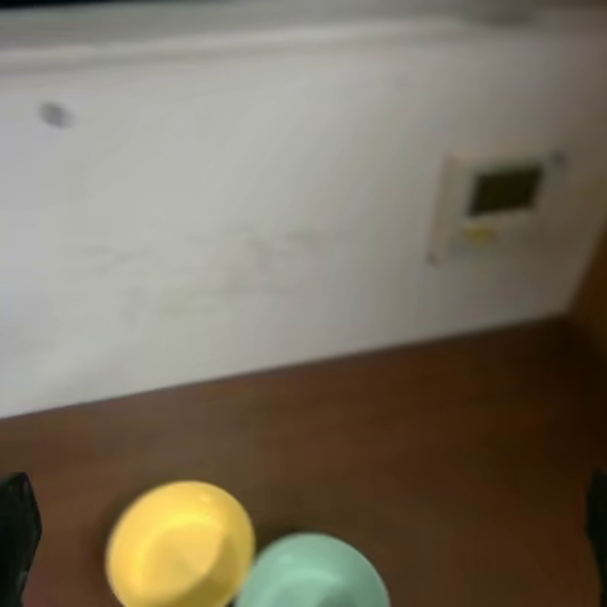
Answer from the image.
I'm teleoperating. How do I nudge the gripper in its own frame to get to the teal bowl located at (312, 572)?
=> Right 1.0 centimeters, down 34.2 centimeters and forward 26.3 centimeters.
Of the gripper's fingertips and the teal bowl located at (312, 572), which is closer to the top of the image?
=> The gripper's fingertips.
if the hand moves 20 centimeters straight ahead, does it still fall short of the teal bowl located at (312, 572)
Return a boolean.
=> True
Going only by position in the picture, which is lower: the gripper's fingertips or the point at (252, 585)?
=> The point at (252, 585).
